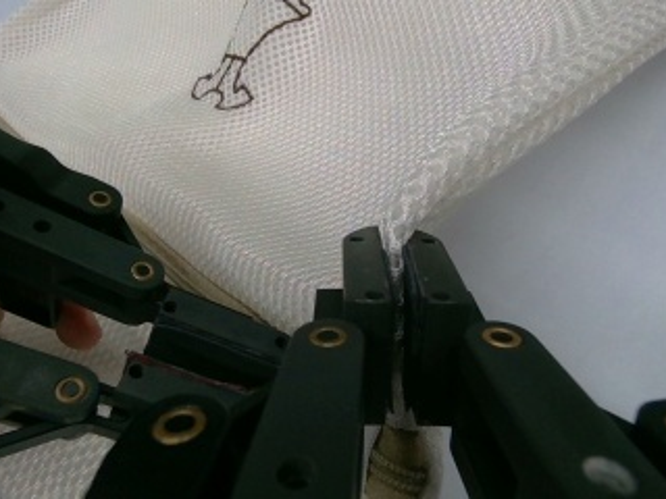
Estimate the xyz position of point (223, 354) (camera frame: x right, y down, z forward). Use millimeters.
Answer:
(-28, 27, 117)

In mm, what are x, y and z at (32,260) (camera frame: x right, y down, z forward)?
(-78, 3, 120)

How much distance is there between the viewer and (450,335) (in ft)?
0.241

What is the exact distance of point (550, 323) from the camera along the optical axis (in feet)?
0.470

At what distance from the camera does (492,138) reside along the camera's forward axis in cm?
11.0

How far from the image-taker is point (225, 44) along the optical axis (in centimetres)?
23.0

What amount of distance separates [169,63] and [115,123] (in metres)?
0.044

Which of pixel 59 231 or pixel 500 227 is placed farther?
pixel 500 227

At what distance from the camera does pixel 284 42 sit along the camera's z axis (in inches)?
8.31

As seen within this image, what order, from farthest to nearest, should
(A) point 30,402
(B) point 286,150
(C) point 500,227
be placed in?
(B) point 286,150
(C) point 500,227
(A) point 30,402

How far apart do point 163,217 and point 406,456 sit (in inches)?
5.53

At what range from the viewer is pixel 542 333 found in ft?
0.467

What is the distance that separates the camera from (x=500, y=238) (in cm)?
16.2

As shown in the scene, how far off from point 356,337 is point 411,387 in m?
0.019

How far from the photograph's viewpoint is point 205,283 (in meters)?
0.169

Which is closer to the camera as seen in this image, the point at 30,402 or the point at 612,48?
the point at 30,402

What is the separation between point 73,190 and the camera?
0.130 m

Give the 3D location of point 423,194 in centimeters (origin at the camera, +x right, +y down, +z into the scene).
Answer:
(2.1, -1.3, 10.5)

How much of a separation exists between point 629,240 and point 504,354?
11.8cm

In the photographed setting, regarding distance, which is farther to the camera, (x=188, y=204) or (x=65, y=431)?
(x=188, y=204)

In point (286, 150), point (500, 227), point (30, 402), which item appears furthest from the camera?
point (286, 150)

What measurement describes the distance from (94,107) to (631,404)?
0.885 ft

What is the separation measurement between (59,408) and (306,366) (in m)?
0.070
